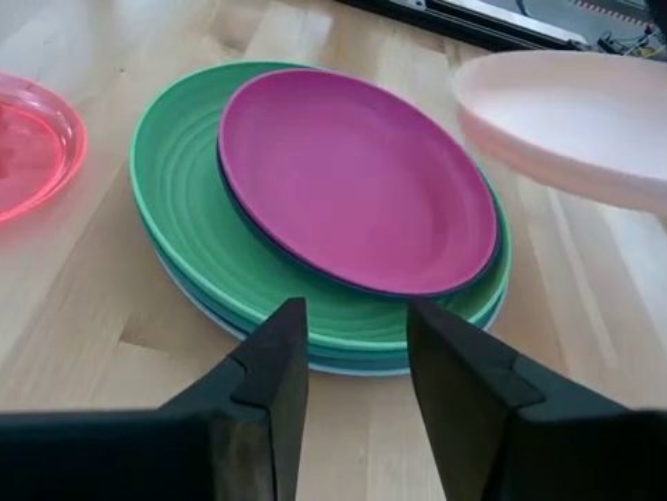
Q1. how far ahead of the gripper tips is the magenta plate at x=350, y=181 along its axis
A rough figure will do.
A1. 21 cm

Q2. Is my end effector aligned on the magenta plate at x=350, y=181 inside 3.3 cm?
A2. yes

